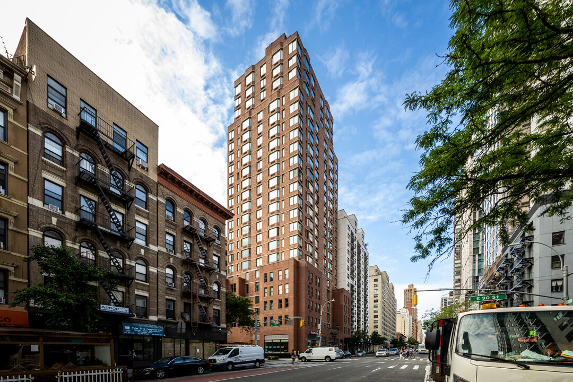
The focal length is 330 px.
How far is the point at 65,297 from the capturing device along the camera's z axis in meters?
16.8

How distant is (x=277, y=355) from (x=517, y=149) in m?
58.8

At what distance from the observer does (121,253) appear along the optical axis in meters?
26.3

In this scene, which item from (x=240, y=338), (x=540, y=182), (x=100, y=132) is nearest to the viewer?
(x=540, y=182)

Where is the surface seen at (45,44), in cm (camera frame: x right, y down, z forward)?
(-1643, -1001, 2278)

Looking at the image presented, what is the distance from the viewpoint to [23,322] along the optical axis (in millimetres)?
17156

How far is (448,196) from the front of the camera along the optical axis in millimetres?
7270

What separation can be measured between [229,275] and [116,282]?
177 feet

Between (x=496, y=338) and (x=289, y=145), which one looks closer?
(x=496, y=338)

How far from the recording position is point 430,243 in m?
7.99

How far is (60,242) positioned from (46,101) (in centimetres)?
939

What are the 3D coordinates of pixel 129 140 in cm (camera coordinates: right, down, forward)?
(-1386, -446, 2941)

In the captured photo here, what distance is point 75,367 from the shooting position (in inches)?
374

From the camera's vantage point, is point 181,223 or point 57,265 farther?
point 181,223

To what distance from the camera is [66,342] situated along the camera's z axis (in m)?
9.55

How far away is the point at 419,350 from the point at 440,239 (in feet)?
238

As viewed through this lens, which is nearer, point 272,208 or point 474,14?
point 474,14

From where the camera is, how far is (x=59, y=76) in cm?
2356

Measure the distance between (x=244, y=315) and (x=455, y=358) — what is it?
50838 millimetres

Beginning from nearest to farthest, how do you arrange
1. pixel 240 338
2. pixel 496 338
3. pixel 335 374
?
pixel 496 338
pixel 335 374
pixel 240 338

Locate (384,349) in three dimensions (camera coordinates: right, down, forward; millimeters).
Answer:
(19066, 30847, 65000)

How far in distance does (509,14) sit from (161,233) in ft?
100

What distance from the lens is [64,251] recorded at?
18109 millimetres
